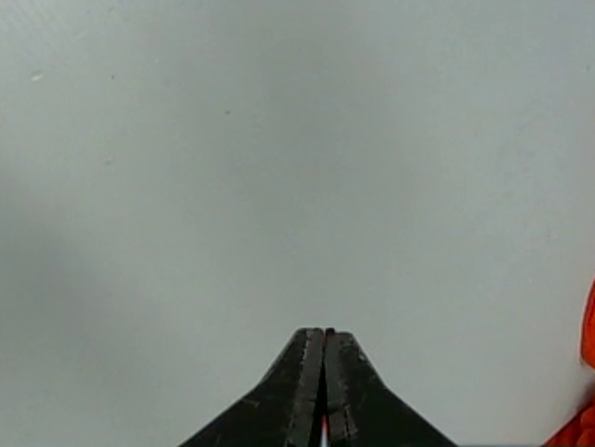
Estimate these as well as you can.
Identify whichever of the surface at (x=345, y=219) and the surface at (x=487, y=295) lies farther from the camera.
the surface at (x=487, y=295)
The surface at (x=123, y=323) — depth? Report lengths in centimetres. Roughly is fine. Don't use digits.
thirty-eight centimetres
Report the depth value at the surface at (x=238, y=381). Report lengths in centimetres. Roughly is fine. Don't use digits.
forty-two centimetres
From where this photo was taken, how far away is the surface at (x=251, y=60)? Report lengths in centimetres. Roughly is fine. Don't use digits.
thirty-eight centimetres
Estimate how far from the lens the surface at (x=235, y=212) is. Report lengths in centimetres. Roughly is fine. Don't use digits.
thirty-nine centimetres
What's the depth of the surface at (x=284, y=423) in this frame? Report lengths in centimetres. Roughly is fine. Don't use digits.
nine centimetres
